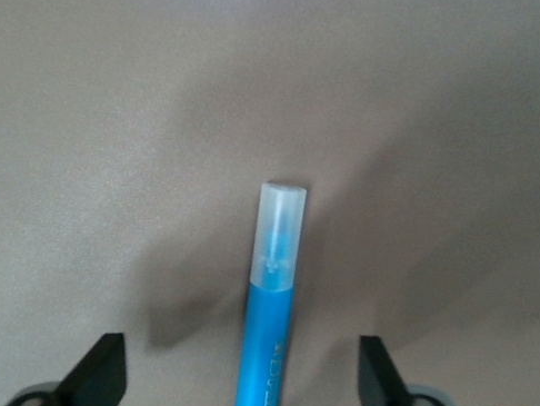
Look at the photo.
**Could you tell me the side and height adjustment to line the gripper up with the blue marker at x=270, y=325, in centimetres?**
Right: 0.9 cm, up: 1.2 cm.

